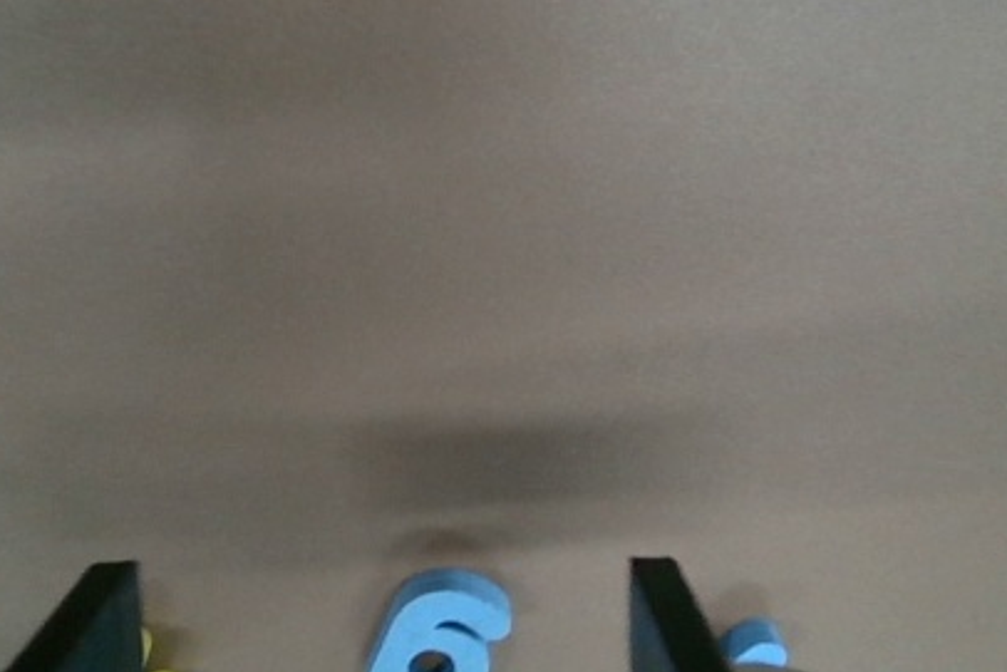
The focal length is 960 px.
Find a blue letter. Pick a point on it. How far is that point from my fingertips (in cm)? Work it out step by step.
Where the fingertips would meet: pixel (383, 589), depth: about 16.4 cm
Blue letter: pixel (435, 643), depth: about 19.7 cm
Forward = object depth - fingertip depth = 19.7 - 16.4 = 3.3 cm
Right of the fingertips: about 0.8 cm
Down from the fingertips: about 2.3 cm
Distance = sqrt(forward^2 + right^2 + down^2) = sqrt(3.3^2 + 0.8^2 + 2.3^2) = 4.1 cm
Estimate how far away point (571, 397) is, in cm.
18.8
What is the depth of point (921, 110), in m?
0.170
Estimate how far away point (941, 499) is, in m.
0.193
